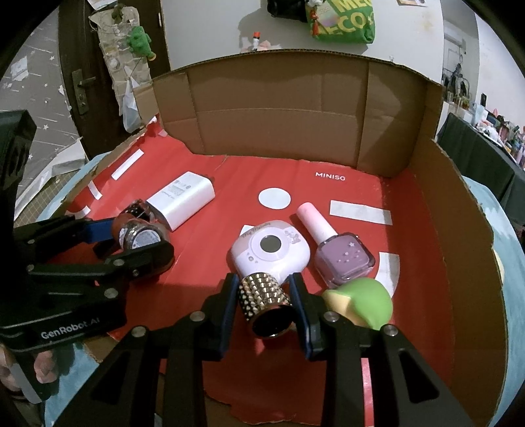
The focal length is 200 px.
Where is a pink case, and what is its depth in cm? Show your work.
Pixel: (270, 249)
Endpoints: (253, 227), (286, 279)
Span in the image = √((286 − 253)² + (279 − 227)²) = 62 px
True span ≈ 4.1 cm
Distance = focal length × true span / span in the image = 200 × 4.1 / 62 = 13.2 cm
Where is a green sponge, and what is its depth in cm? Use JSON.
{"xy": [364, 305], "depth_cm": 8.6}
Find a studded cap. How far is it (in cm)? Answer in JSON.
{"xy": [265, 303], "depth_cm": 8.9}
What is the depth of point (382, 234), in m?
0.159
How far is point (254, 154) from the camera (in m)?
0.252
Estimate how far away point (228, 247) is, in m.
0.160
